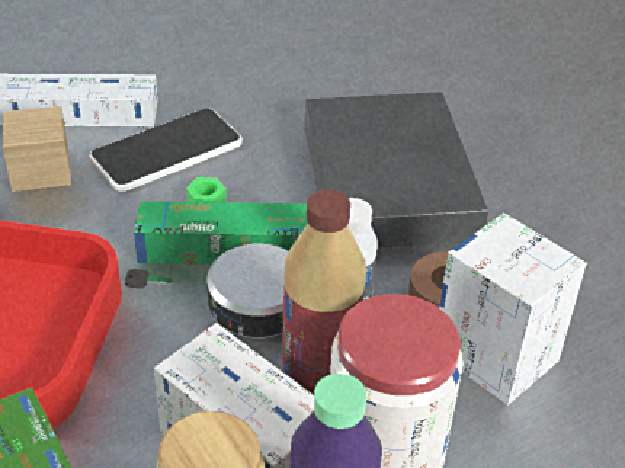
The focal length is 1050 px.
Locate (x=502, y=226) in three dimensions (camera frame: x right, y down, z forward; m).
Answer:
(0.146, -0.006, 0.814)

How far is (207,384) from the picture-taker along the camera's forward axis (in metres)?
0.733

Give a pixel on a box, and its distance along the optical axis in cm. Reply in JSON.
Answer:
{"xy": [510, 304], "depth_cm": 76.7}

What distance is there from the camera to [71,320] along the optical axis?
2.861ft

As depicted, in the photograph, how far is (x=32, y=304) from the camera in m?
0.884

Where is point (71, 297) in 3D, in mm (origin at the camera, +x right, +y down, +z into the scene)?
(-206, 54, 892)

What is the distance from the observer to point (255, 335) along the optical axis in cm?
86.1

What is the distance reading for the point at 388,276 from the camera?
928mm

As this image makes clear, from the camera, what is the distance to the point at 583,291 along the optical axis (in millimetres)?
922

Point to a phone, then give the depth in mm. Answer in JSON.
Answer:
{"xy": [164, 148], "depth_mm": 1040}

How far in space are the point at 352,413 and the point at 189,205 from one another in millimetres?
379

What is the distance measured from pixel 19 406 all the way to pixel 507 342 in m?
0.356

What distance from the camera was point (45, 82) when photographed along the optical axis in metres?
1.074

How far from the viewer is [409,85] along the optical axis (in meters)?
1.151
